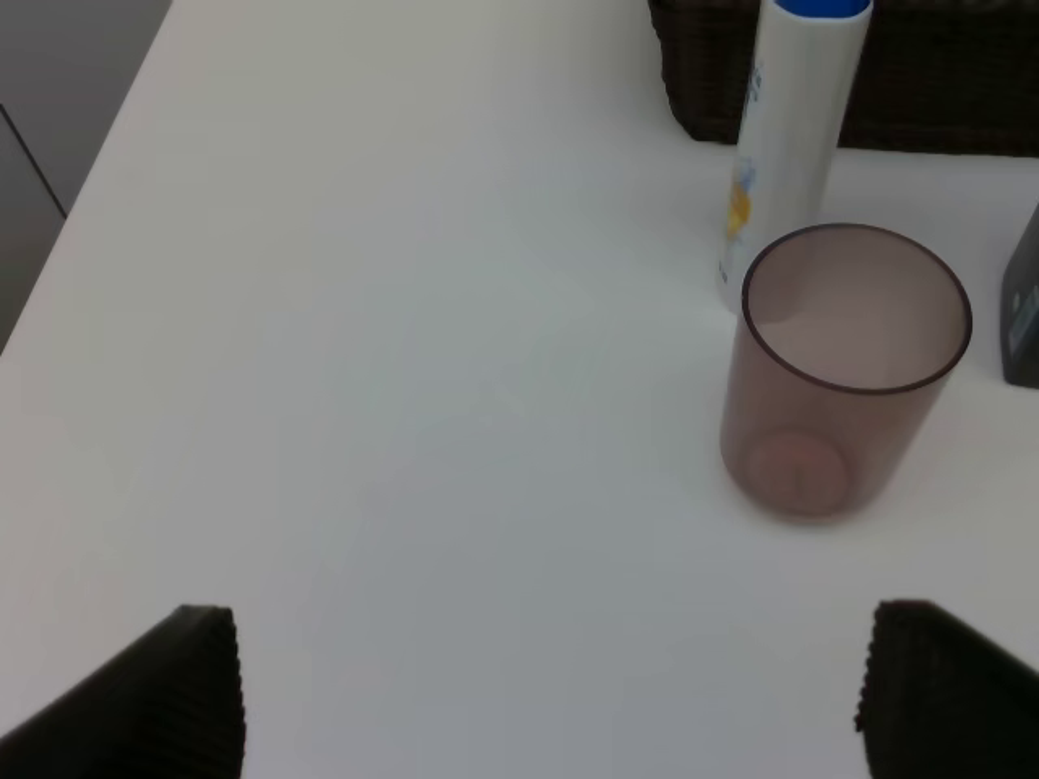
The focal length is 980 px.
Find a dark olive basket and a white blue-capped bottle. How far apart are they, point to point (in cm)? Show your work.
Dark olive basket: at (909, 80), depth ≈ 46.1 cm
White blue-capped bottle: at (796, 129), depth ≈ 37.9 cm
Offset in the image plane ≈ 8.7 cm
Depth offset = 46.1 - 37.9 = 8.2 cm
Distance = √(offset in the image plane² + depth offset²) = √(8.7² + 8.2²) = 12.0 cm
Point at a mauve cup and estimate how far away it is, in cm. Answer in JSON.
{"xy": [844, 372], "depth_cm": 37.7}
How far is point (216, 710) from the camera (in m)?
0.108
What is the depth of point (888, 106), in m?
0.475
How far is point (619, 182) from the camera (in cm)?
49.7
